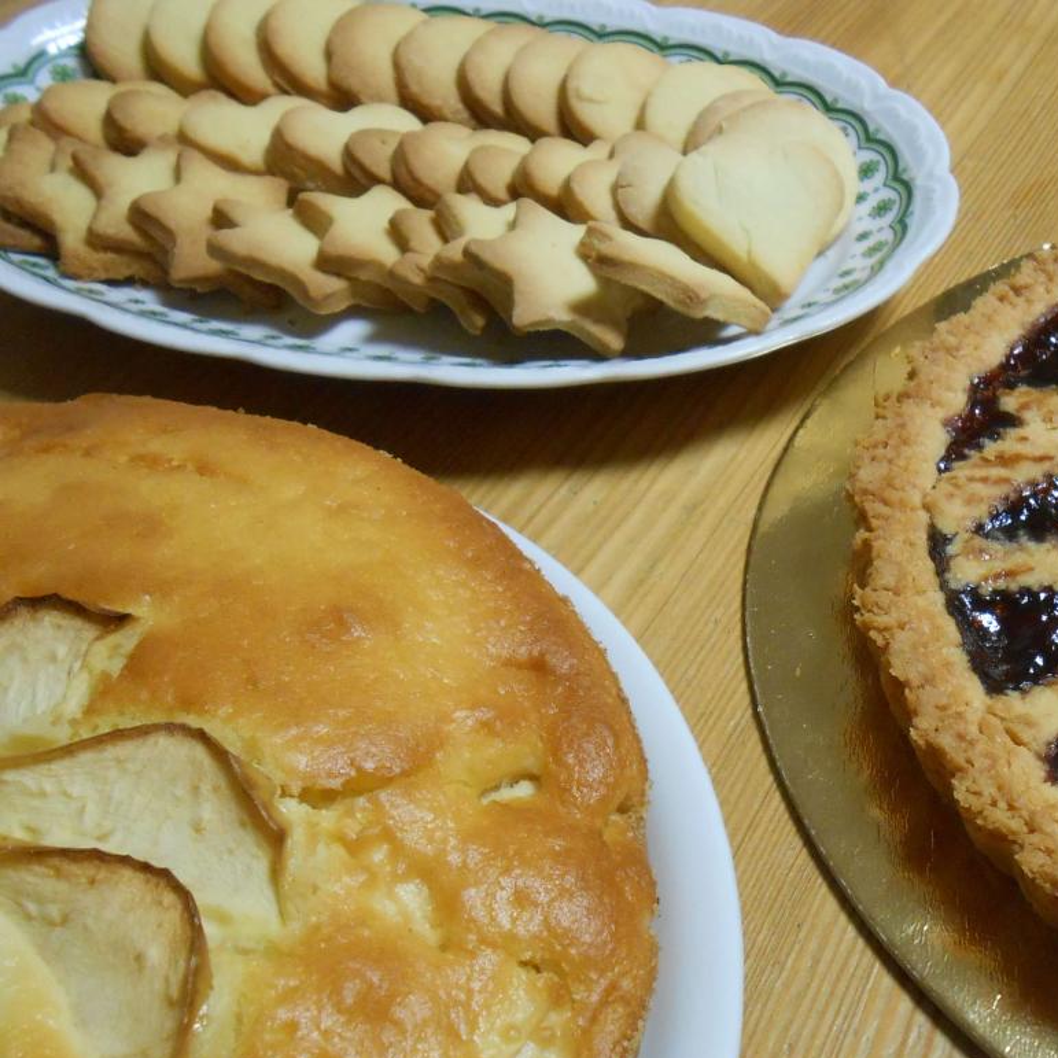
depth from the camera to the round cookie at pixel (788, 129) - 55.3 cm
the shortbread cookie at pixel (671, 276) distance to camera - 49.6 cm
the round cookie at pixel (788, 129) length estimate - 5.0 cm
